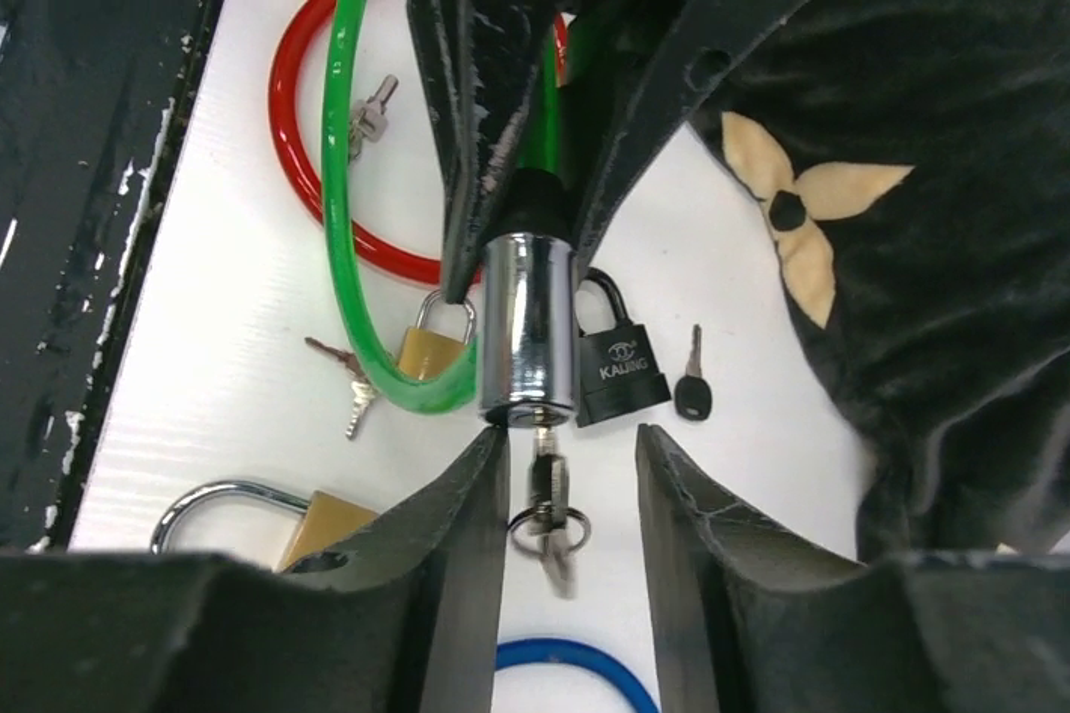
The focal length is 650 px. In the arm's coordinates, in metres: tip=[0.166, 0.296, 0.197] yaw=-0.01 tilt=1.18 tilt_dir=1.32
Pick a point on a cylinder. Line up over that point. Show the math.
Cylinder: at (529, 260)
Where the gripper would land: (376, 478)
Error right in the image: about -0.016 m (as if seen from straight overhead; perspective puts the point's pixel right of the landing spot)
Error up in the image: about 0.037 m
Image right, in the arm's axes = (cos(yaw), sin(yaw)) = (cos(-0.01), sin(-0.01)) = (1.000, -0.010)
Image up, in the arm's axes = (-sin(yaw), cos(yaw)) = (0.010, 1.000)
Move = error right * image right + error up * image up = -0.016 * (1.000, -0.010) + 0.037 * (0.010, 1.000) = (-0.016, 0.037) m
Goal = tip + move = (0.166, 0.296) + (-0.016, 0.037) = (0.150, 0.333) m
Distance to move = sqrt((-0.016)^2 + 0.037^2) = 0.040 m
Lined up before the move (within 0.02 m)? 0.040 >= 0.02, so no
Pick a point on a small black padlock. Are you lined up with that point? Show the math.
Small black padlock: at (623, 385)
Where the gripper would land: (376, 478)
Error right in the image: about 0.121 m
Error up in the image: about 0.052 m
Image right, in the arm's axes = (cos(yaw), sin(yaw)) = (cos(-0.01), sin(-0.01)) = (1.000, -0.010)
Image up, in the arm's axes = (-sin(yaw), cos(yaw)) = (0.010, 1.000)
Move = error right * image right + error up * image up = 0.121 * (1.000, -0.010) + 0.052 * (0.010, 1.000) = (0.122, 0.051) m
Goal = tip + move = (0.166, 0.296) + (0.122, 0.051) = (0.288, 0.347) m
Distance to move = sqrt(0.122^2 + 0.051^2) = 0.132 m
Lined up (within 0.02 m)? 0.132 >= 0.02, so no
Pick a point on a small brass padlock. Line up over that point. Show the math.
Small brass padlock: at (431, 350)
Where the gripper would land: (376, 478)
Error right in the image: about 0.019 m
Error up in the image: about 0.062 m
Image right, in the arm's axes = (cos(yaw), sin(yaw)) = (cos(-0.01), sin(-0.01)) = (1.000, -0.010)
Image up, in the arm's axes = (-sin(yaw), cos(yaw)) = (0.010, 1.000)
Move = error right * image right + error up * image up = 0.019 * (1.000, -0.010) + 0.062 * (0.010, 1.000) = (0.020, 0.062) m
Goal = tip + move = (0.166, 0.296) + (0.020, 0.062) = (0.186, 0.358) m
Distance to move = sqrt(0.020^2 + 0.062^2) = 0.065 m
Lined up before the move (within 0.02 m)? 0.065 >= 0.02, so no
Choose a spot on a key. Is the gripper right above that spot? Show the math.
Key: at (693, 395)
Where the gripper would land: (376, 478)
Error right in the image: about 0.188 m
Error up in the image: about 0.056 m
Image right, in the arm's axes = (cos(yaw), sin(yaw)) = (cos(-0.01), sin(-0.01)) = (1.000, -0.010)
Image up, in the arm's axes = (-sin(yaw), cos(yaw)) = (0.010, 1.000)
Move = error right * image right + error up * image up = 0.188 * (1.000, -0.010) + 0.056 * (0.010, 1.000) = (0.189, 0.054) m
Goal = tip + move = (0.166, 0.296) + (0.189, 0.054) = (0.355, 0.350) m
Distance to move = sqrt(0.189^2 + 0.054^2) = 0.197 m
Lined up (within 0.02 m)? 0.197 >= 0.02, so no
